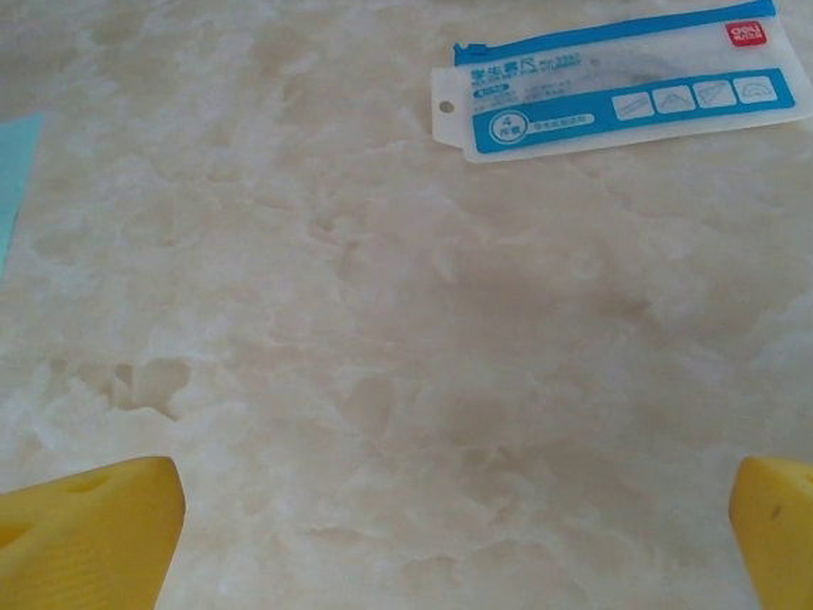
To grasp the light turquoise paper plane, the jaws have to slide left.
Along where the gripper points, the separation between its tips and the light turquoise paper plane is 11.4 inches.
